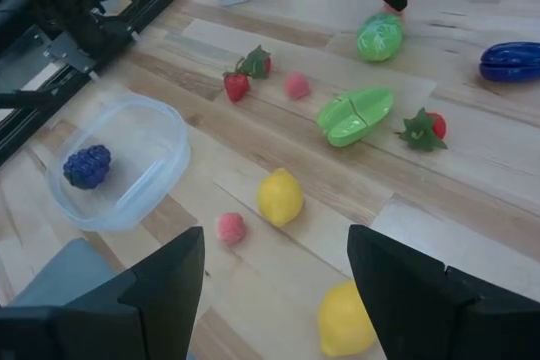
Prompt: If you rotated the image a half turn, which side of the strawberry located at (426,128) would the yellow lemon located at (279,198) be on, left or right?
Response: right

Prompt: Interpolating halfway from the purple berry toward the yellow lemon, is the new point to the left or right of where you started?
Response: right

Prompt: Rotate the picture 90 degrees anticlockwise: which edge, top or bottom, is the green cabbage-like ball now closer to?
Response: top

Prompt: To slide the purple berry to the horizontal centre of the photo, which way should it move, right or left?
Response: right

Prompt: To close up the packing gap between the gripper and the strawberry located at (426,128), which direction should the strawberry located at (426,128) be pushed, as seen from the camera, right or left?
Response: left

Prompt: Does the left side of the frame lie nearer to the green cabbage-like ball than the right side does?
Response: no

